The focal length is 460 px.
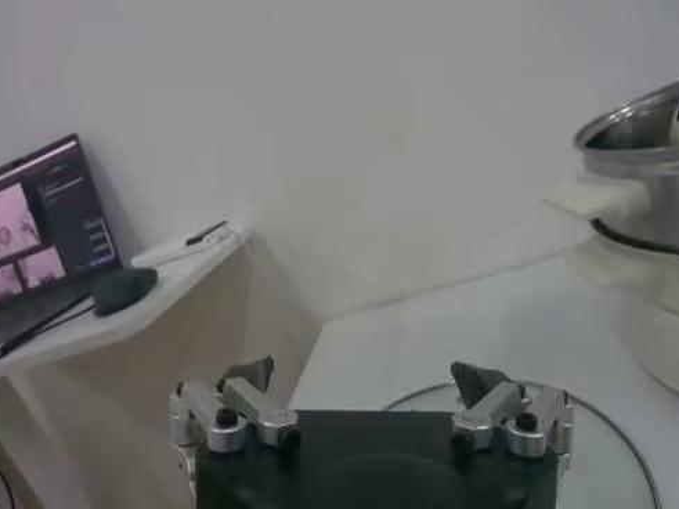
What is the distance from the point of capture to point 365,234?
747 mm

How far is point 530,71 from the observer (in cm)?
62.7

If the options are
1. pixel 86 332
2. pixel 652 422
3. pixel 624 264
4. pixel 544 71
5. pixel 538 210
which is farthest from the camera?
pixel 538 210

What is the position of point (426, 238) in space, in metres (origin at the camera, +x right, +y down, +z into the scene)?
(0.140, -0.025, 0.730)

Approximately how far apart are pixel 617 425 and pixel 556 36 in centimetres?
50.1

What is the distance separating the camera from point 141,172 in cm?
79.0

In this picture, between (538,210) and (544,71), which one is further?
(538,210)

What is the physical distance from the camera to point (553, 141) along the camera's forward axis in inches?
25.62

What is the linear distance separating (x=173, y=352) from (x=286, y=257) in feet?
1.045

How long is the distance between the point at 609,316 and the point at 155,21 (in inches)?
29.87

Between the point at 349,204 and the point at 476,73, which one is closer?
the point at 476,73

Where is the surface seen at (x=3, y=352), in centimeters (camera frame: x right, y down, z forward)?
(-41.0, 11.9, 55.5)

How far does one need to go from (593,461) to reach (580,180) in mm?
224

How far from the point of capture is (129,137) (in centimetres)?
77.5

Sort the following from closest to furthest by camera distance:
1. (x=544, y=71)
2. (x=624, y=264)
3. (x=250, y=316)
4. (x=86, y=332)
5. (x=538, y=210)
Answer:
(x=624, y=264), (x=86, y=332), (x=544, y=71), (x=538, y=210), (x=250, y=316)

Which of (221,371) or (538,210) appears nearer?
(538,210)

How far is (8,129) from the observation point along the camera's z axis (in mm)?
814

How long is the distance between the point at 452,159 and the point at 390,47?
0.608 feet

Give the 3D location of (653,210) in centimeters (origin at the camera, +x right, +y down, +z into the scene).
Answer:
(21.5, -3.0, 30.5)

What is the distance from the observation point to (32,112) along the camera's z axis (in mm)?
795

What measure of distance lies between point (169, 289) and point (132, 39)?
1.420 feet

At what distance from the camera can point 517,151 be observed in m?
0.664

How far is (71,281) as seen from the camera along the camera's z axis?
83.3 centimetres
